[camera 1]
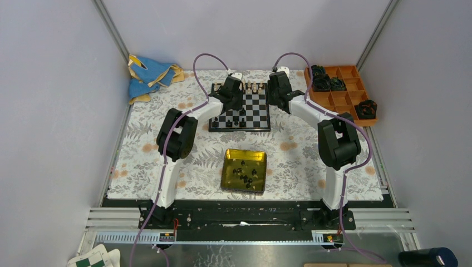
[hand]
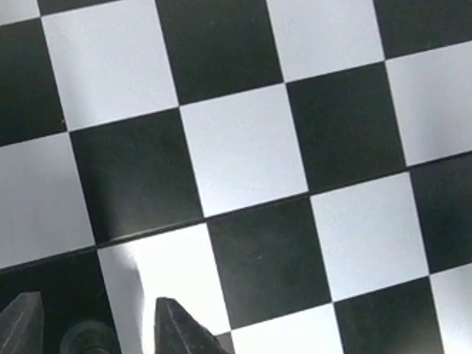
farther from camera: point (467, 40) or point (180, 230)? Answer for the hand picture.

point (467, 40)

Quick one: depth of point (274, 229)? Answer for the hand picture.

roughly 18.1 cm

